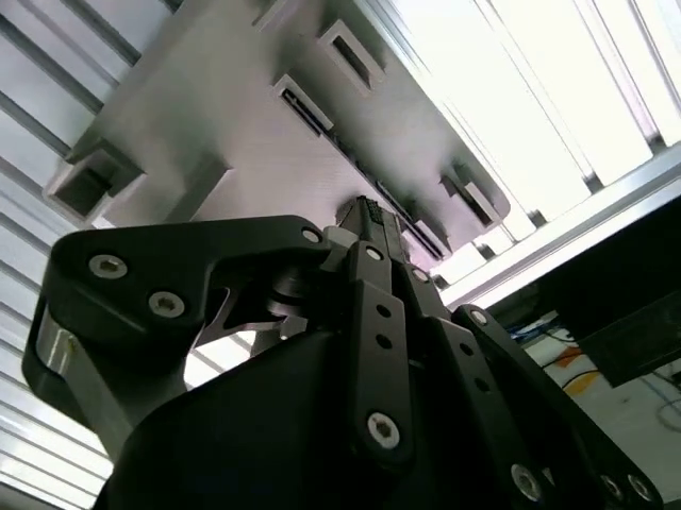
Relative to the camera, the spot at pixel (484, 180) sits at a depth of 10.3 inches.
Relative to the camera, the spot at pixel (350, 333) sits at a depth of 3.4 inches.
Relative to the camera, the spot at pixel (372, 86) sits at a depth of 9.1 inches.
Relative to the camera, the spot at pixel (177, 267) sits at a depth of 3.3 inches.
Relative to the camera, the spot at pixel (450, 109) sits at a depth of 9.6 inches.
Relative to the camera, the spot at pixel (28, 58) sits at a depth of 9.3 inches.
